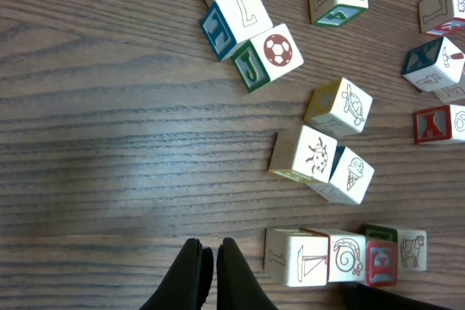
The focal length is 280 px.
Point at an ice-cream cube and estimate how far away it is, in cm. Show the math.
Position in the image: (352, 175)
Edge pixels: (329, 200), (362, 158)
Apparent size = √((362 − 329)² + (200 − 158)²) = 53 px
True size ≈ 3.8 cm
Distance from the camera = focal length × true size ÷ apparent size = 280 × 3.8 ÷ 53 = 20.1 cm
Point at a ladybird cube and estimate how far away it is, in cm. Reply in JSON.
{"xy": [306, 154], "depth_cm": 17.8}
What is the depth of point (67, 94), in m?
0.164
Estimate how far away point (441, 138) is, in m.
0.234
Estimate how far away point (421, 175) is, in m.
0.254
